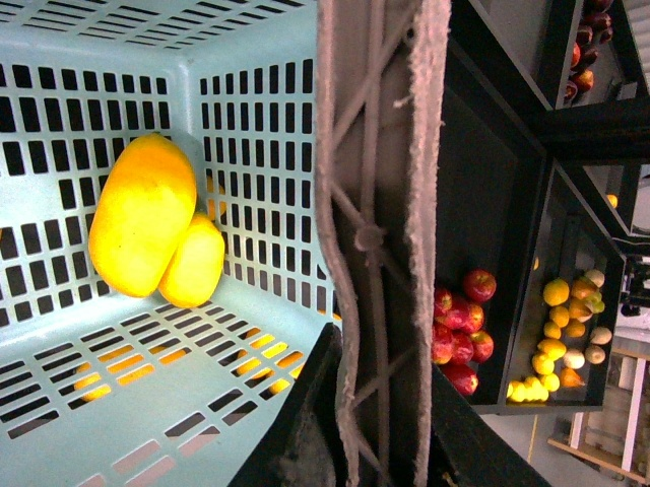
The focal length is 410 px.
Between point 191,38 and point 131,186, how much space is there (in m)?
0.101

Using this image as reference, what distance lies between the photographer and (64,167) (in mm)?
266

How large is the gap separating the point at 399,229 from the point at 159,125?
28.7 cm

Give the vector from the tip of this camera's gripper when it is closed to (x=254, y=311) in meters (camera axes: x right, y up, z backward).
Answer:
(-0.065, -0.029, -0.222)

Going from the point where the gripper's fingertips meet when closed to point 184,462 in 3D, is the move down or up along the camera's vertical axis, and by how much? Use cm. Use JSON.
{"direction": "down", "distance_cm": 8.6}

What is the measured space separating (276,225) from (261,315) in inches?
2.97

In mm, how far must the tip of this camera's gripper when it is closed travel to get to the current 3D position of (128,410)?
190

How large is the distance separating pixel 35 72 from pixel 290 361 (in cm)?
24.1

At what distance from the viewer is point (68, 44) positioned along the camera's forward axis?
0.814 ft

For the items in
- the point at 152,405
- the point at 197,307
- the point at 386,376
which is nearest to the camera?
the point at 386,376

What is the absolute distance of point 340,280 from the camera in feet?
0.228

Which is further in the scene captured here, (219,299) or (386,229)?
(219,299)

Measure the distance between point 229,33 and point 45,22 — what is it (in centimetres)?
9.7

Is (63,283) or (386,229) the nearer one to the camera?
(386,229)

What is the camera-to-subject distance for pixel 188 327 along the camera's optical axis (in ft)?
1.006

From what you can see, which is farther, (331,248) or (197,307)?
(197,307)

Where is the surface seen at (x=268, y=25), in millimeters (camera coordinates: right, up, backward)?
(-33, 132, -238)

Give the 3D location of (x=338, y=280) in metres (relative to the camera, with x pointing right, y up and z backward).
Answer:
(0.002, -0.005, -0.069)

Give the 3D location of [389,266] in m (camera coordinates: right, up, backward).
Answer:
(0.011, -0.003, -0.069)

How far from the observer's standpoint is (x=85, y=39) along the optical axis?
9.83 inches

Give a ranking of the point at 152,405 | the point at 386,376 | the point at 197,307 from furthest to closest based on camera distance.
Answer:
the point at 197,307, the point at 152,405, the point at 386,376

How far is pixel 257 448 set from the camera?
64 millimetres

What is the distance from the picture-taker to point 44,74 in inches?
9.63

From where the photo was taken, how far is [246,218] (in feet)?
1.016

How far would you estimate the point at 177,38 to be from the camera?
253 millimetres

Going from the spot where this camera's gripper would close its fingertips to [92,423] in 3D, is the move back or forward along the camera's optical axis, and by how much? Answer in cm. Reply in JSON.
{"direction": "forward", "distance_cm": 11.8}
